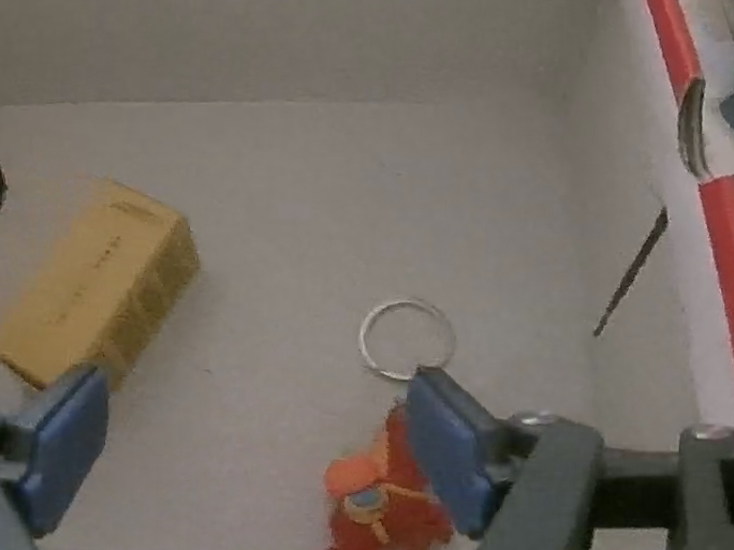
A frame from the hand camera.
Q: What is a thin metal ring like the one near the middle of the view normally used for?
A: Holding keys together
Q: What's the camera depth reading for the small yellow box at 101,286?
A: about 230 mm
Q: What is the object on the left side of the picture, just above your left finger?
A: It is a yellow rectangular box.
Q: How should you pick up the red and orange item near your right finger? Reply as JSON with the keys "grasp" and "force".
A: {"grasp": "close the fingers around the red body", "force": "gentle"}
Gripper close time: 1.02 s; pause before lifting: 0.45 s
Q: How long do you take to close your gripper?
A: 1.02 s
